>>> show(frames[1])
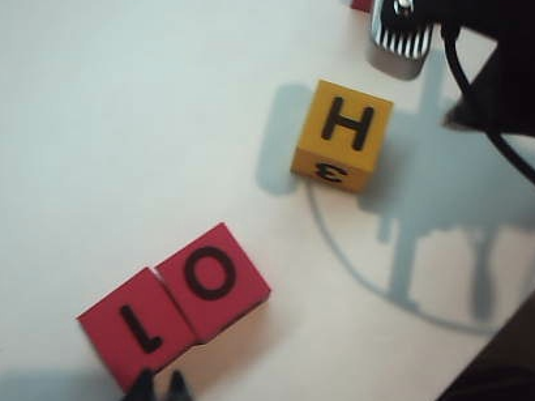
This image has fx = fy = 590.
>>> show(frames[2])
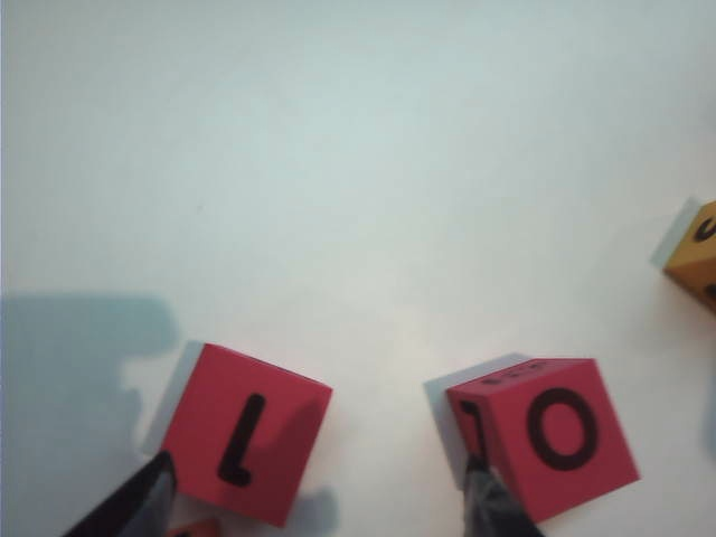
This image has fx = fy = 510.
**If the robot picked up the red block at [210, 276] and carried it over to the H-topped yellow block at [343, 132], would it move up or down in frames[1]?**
Up.

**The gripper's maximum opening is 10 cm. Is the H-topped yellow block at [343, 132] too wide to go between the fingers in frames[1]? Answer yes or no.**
No.

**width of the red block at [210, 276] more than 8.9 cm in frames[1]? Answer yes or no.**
No.

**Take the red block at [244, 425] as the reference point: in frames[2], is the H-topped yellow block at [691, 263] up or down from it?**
Up.

